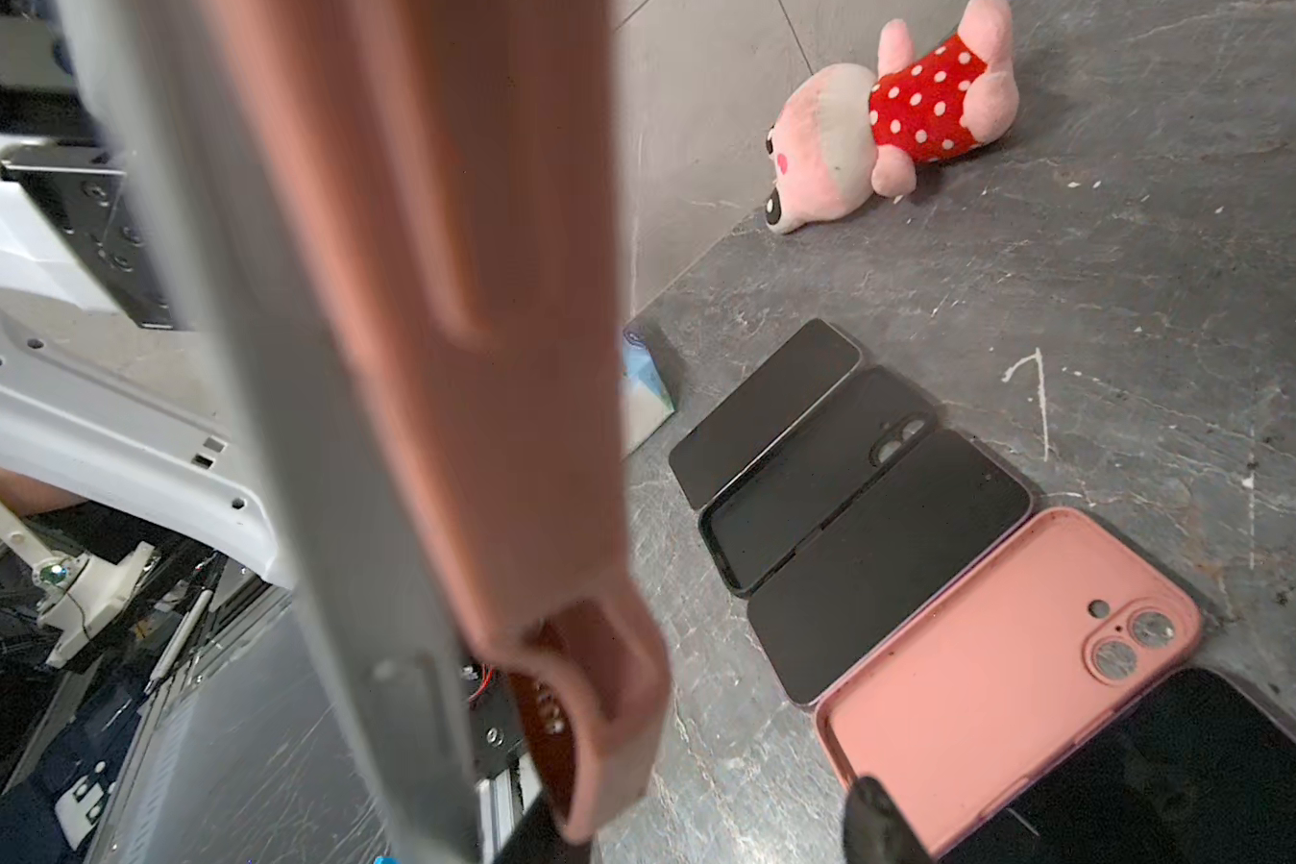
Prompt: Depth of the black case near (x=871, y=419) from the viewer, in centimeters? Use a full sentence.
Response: From the viewpoint of this photo, the black case near (x=871, y=419) is 39 cm away.

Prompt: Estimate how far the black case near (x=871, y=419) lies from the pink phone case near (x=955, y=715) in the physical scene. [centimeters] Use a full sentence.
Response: The estimated distance from the black case near (x=871, y=419) to the pink phone case near (x=955, y=715) is 17 cm.

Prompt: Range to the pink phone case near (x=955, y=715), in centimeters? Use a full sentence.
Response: The pink phone case near (x=955, y=715) lies at roughly 27 cm from the camera.

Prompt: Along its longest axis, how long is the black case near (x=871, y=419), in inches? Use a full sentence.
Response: The longest measurement of the black case near (x=871, y=419) is around 6 in.

